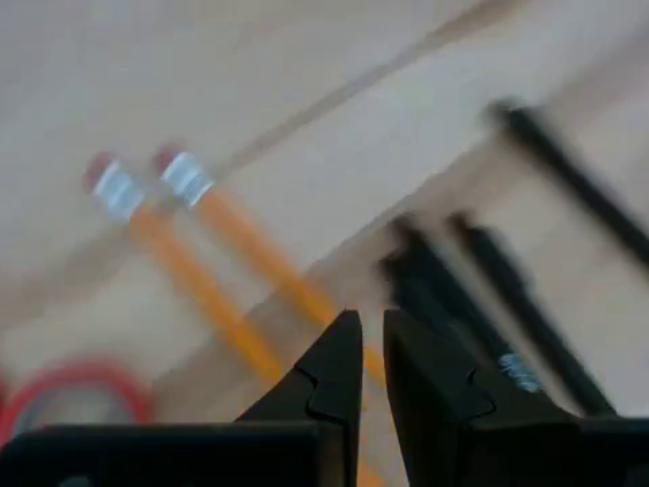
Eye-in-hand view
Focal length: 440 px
Need the closer of the point at x=628, y=153 and the red-handled scissors seen at x=14, y=397 to the camera. Return JSON. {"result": "red-handled scissors seen at x=14, y=397"}
distance the red-handled scissors seen at x=14, y=397 and the point at x=168, y=406
(in meters) Round it. Return JSON. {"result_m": 0.04}
Tell me how far into the scene the point at x=23, y=160 sits, measured from the camera. (in meters) Round it. Return JSON. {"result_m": 0.13}
At what distance from the camera does the point at x=572, y=100 appear? (in meters) Round it. Return JSON. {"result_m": 0.19}
camera to the point at x=168, y=406 distance pls
(in meters) Round it. Return JSON. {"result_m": 0.14}
I'd like the distance from the camera to the point at x=25, y=260. (in meters) Round it. Return JSON. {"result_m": 0.13}
Between the point at x=23, y=160 and the point at x=431, y=106, what's the distance? (in meters) Round it. Return JSON. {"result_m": 0.14}
